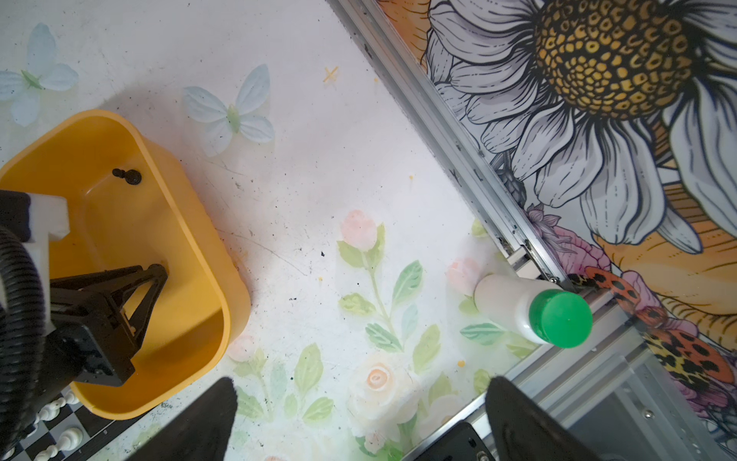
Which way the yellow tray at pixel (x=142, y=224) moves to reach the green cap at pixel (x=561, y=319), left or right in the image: right.
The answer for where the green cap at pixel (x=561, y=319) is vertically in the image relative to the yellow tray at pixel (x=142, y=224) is down.
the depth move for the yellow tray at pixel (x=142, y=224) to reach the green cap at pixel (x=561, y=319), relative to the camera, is closer
